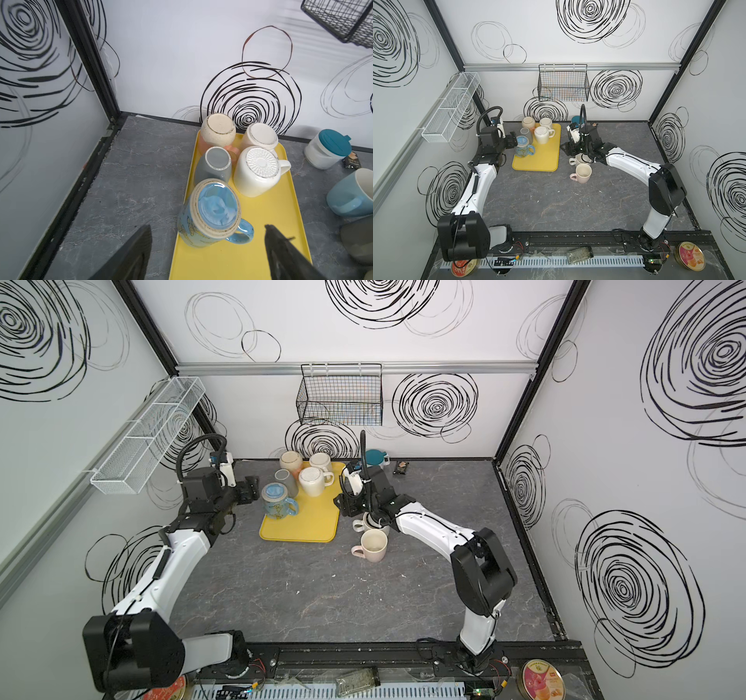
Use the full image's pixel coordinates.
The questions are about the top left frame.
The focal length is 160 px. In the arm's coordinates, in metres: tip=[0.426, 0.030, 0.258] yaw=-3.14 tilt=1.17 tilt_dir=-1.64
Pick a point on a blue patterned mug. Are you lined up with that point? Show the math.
Blue patterned mug: at (213, 213)
Going straight down, the gripper lands at: (185, 266)
Offset right in the picture: about 0.030 m
Offset up in the picture: about 0.051 m
Picture right, in the arm's axes = (cos(yaw), sin(yaw)) = (cos(-3.14), sin(-3.14)) = (-1.000, -0.002)
Picture up, in the arm's axes = (-sin(yaw), cos(yaw)) = (0.002, -1.000)
Move = offset right * picture right + offset up * picture up = 0.030 * (-1.000, -0.002) + 0.051 * (0.002, -1.000) = (-0.030, -0.051) m
Target = tip + move = (0.426, 0.030) + (-0.030, -0.051) = (0.396, -0.021) m
Length of the move = sqrt((-0.030)^2 + (-0.051)^2) = 0.059 m
Lined up (within 0.02 m)? 0.059 >= 0.02, so no
